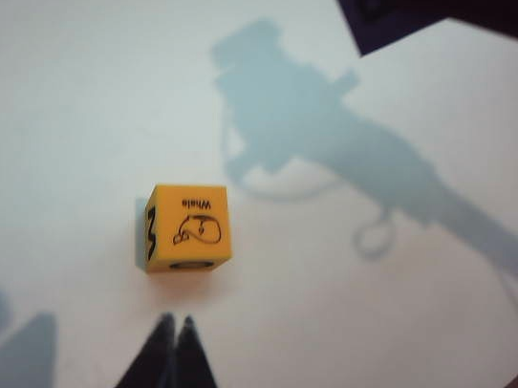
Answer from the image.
[request] Give the along-axis distance from the fingertip plane to the yellow block at (x=187, y=237). (Unit: cm) Answer in JSON.
[reply] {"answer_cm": 16.1}
